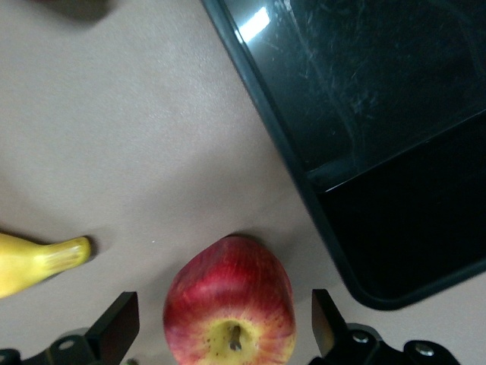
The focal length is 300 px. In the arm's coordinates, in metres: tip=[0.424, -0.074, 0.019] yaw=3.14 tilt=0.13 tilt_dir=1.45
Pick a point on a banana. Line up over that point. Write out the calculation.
Banana: pixel (27, 262)
Spot straight below the gripper: (226, 297)
Error right in the image ≈ -0.116 m
Error up in the image ≈ 0.019 m
Image right, in the arm's axes = (cos(yaw), sin(yaw)) = (cos(3.14), sin(3.14)) = (-1.000, 0.002)
Image up, in the arm's axes = (-sin(yaw), cos(yaw)) = (-0.002, -1.000)
Move = error right × image right + error up × image up = -0.116 × (-1.000, 0.002) + 0.019 × (-0.002, -1.000) = (0.116, -0.019) m
New position = tip + move = (0.424, -0.074) + (0.116, -0.019) = (0.540, -0.093) m
Length of the move = √(0.116² + (-0.019)²) = 0.118 m
Lined up before the move (within 0.02 m)? 0.118 ≥ 0.02, so no
